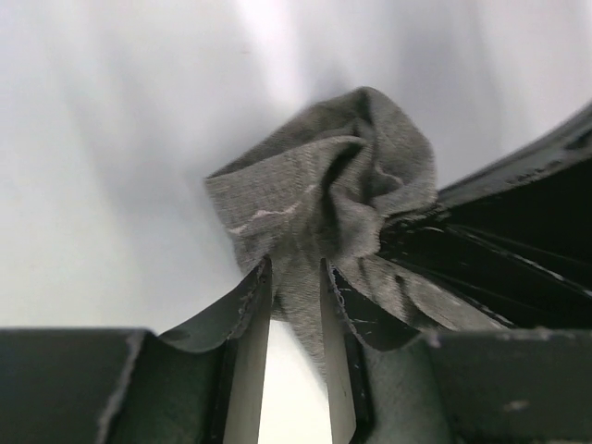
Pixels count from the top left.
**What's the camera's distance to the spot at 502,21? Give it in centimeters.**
19.0 centimeters

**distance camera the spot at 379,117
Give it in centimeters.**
15.2 centimeters

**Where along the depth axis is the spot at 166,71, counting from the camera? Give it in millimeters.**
154 millimeters

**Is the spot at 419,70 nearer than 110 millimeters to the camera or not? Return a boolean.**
False

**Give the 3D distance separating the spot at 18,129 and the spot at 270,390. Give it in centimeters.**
15.7 centimeters

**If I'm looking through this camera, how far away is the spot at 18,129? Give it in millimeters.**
141 millimeters

